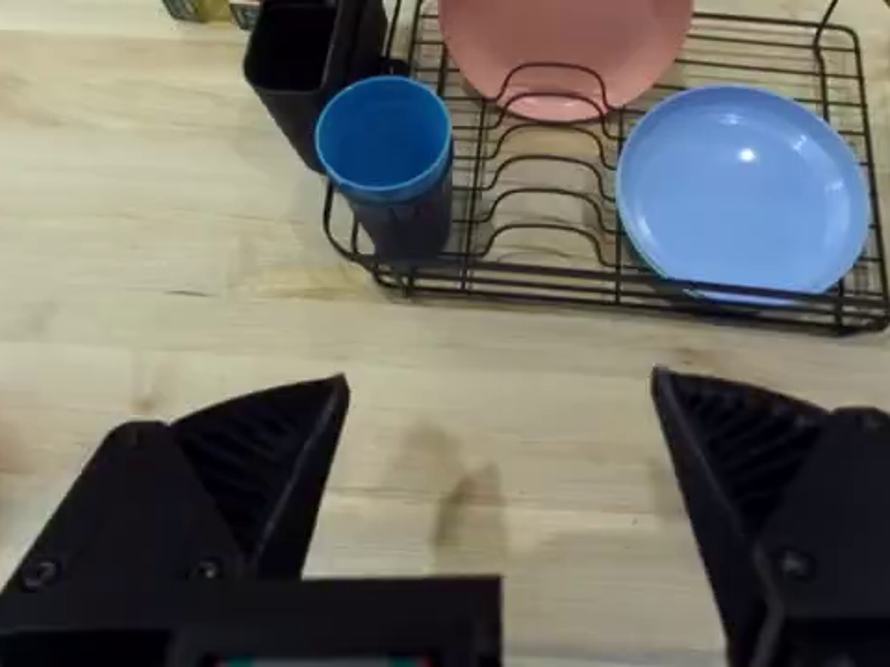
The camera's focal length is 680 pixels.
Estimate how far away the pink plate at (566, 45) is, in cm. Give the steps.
Physical size: about 16.4 cm
Edges: (453, 61), (673, 61)
Size in pixels = 673 - 453 = 220 px
Distance from the camera = focal length * physical size / size in pixels = 680 * 16.4 / 220 = 50.7 cm
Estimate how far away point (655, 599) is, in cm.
42.9
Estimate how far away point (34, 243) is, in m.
0.51
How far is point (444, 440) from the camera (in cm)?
46.1
